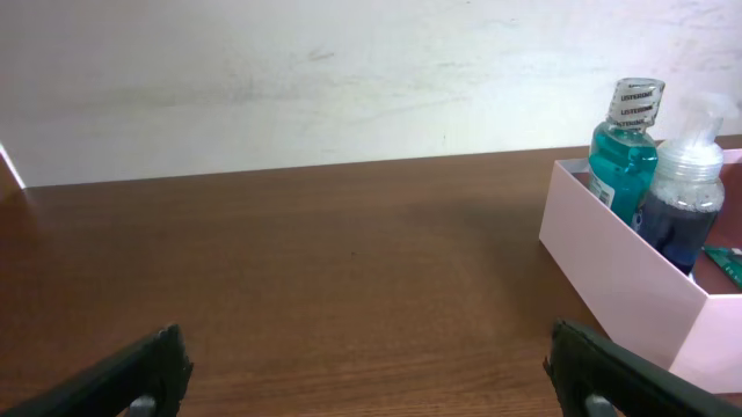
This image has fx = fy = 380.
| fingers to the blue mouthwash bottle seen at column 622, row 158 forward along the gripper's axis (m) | 0.21 |
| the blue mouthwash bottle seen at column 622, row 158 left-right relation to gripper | right |
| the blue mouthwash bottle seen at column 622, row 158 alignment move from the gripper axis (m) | right 0.20; down 0.02 |
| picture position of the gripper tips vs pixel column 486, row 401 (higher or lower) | higher |
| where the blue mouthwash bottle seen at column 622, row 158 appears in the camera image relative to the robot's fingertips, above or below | above |
